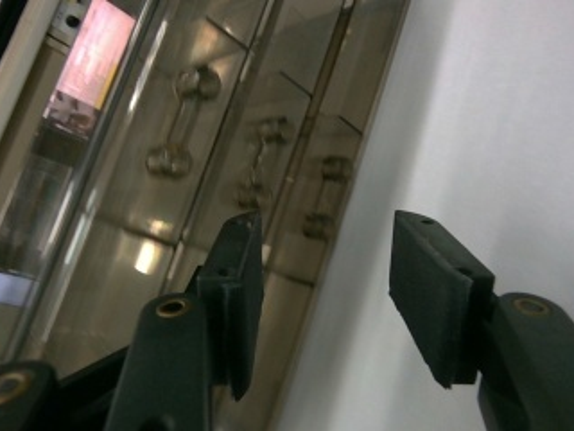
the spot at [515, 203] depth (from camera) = 12.6 centimetres
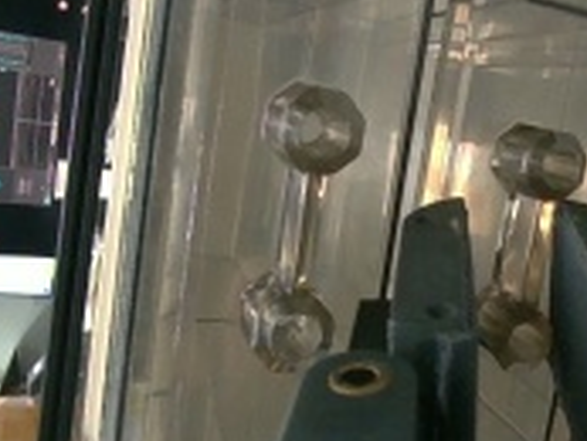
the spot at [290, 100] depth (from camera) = 9.2 centimetres
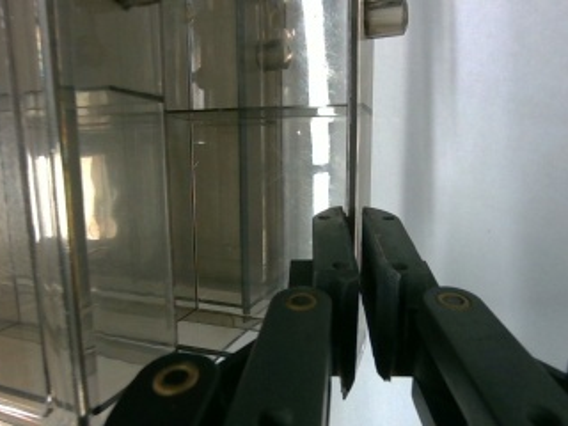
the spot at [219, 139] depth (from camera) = 17.0 centimetres
